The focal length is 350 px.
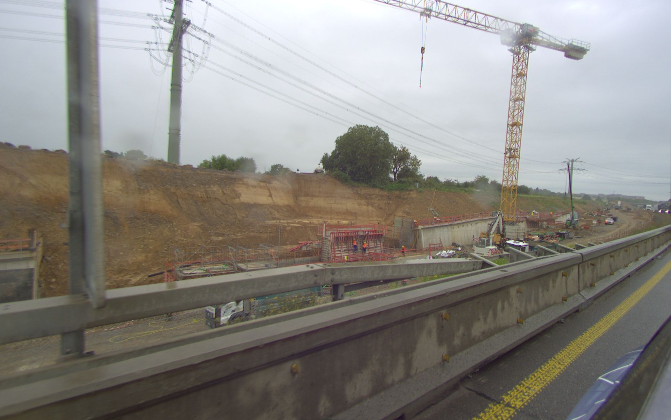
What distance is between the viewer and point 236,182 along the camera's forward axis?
66.4m

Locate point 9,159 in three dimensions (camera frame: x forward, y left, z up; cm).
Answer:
(4321, 4010, 552)

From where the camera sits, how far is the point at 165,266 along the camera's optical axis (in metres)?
41.4

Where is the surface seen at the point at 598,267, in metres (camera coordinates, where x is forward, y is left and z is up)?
(5.89, -4.54, -1.00)

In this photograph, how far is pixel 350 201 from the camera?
7521 cm

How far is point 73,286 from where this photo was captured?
34.2m

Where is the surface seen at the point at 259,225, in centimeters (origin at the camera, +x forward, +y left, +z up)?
(5930, 1230, -322)

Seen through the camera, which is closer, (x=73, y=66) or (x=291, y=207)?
(x=73, y=66)

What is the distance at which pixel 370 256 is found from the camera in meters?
50.0

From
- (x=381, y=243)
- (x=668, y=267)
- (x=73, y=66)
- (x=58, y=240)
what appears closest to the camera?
(x=73, y=66)

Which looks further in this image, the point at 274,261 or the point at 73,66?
the point at 274,261

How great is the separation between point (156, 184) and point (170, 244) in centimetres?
1279

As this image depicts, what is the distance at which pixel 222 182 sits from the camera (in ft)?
212

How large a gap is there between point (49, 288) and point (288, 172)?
1972 inches

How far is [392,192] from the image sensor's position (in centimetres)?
7819

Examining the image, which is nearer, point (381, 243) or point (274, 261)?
point (274, 261)

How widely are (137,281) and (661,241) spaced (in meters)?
40.6

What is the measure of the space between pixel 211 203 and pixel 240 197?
6.12 metres

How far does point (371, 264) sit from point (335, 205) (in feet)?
108

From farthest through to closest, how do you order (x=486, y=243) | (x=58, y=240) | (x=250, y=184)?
(x=250, y=184), (x=486, y=243), (x=58, y=240)

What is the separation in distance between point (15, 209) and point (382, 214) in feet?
188

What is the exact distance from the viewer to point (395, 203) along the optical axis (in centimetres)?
7547

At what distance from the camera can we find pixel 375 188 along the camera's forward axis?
7924 cm
